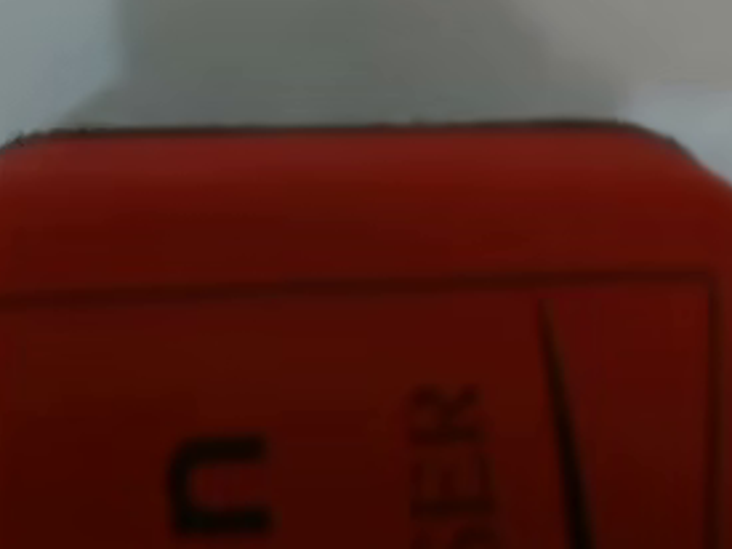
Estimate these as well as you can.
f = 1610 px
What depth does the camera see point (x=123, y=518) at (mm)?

93 mm

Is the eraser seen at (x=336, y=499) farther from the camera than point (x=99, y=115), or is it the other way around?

Point (x=99, y=115)

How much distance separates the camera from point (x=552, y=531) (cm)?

9.5 cm

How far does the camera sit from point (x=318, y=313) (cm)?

9.3 cm

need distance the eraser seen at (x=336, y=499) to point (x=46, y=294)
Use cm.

2.0 cm

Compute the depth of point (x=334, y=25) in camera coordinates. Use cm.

14.6 cm

